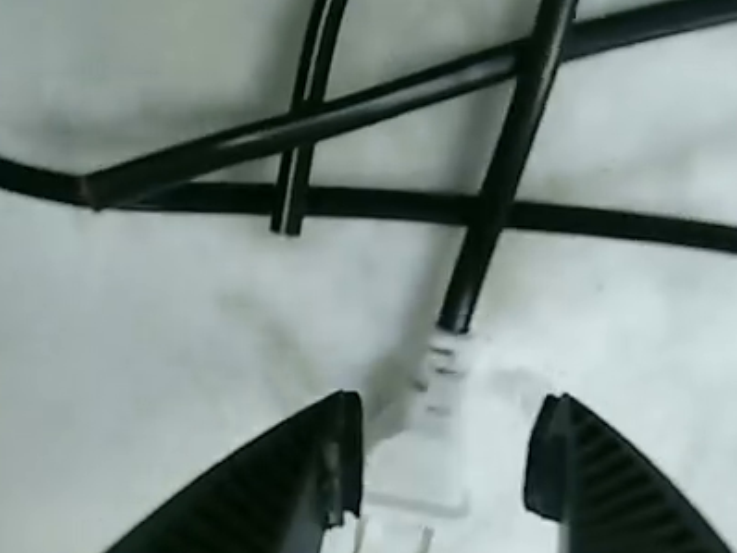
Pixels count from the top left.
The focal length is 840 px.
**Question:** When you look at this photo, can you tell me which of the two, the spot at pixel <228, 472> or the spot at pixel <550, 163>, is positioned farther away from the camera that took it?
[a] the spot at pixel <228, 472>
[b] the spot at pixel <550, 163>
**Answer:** [b] the spot at pixel <550, 163>

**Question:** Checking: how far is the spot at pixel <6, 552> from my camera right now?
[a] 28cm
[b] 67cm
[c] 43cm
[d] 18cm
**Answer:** [d] 18cm

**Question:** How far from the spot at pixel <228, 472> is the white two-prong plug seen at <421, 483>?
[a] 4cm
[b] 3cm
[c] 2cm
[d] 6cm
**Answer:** [d] 6cm

